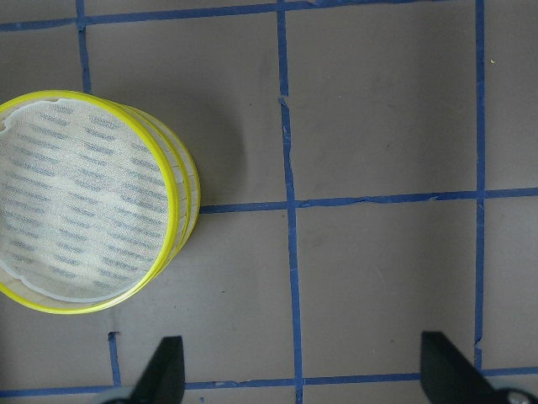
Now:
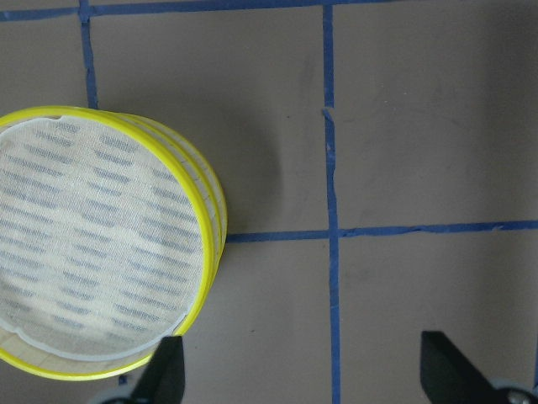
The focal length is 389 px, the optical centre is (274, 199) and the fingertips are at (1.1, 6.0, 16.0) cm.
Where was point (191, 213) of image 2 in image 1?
[162, 178]
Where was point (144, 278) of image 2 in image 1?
[124, 234]
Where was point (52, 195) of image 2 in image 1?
[51, 165]
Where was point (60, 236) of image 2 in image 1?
[57, 199]
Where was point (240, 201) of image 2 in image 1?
[211, 178]
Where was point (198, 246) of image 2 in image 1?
[167, 206]
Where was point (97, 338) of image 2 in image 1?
[86, 285]
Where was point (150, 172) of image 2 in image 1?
[129, 145]
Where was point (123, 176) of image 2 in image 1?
[108, 148]
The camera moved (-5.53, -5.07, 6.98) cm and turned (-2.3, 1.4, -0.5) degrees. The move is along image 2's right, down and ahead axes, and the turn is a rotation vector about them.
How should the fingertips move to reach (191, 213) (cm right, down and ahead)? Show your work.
In image 1: (162, 178)
Lens distortion: small
With the camera's turn undone = (162, 178) rotated by (2.3, -1.4, 0.5) degrees = (152, 161)
Parallax in y = 161 - 213 = -52 px
Pixels from centre = 161 - 199 = -38 px
Depth = (focal length · move down - pixels from centre · move ahead) / parallax = (389 · (-5.07) - (-38) · 6.98) / (-52) = (-1972.23 - (-265.24)) / (-52) = -1706.99 / (-52) = 32.8 cm
Right of the camera = (x - centre x) · depth / focal length = (191 - 274) · 32.8 / 389 = -7.0 cm
Down from the camera = (y - centre y) · depth / focal length = (213 - 199) · 32.8 / 389 = 1.2 cm
From the fingertips = (right, down, depth) - fingertips = (-7.0, 1.2, 32.8) - (1.1, 6.0, 16.0) = (-8.1, -4.8, 16.8) cm
Is that point where the fingertips would close? no
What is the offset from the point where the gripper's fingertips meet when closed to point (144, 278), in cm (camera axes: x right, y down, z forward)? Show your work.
In image 1: (124, 234)
Lens distortion: small
With the camera's turn undone = (124, 234) rotated by (2.3, -1.4, 0.5) degrees = (113, 217)
Parallax in y = 217 - 278 = -61 px
Pixels from centre = 217 - 199 = 18 px
Depth = (focal length · move down - pixels from centre · move ahead) / parallax = (389 · (-5.07) - 18 · 6.98) / (-61) = (-1972.23 - 125.64) / (-61) = -2097.87 / (-61) = 34.4 cm
Right of the camera = (x - centre x) · depth / focal length = (144 - 274) · 34.4 / 389 = -11.5 cm
Down from the camera = (y - centre y) · depth / focal length = (278 - 199) · 34.4 / 389 = 7.0 cm
From the fingertips = (right, down, depth) - fingertips = (-11.5, 7.0, 34.4) - (1.1, 6.0, 16.0) = (-12.6, 1.0, 18.4) cm
Is that point where the fingertips would close? no
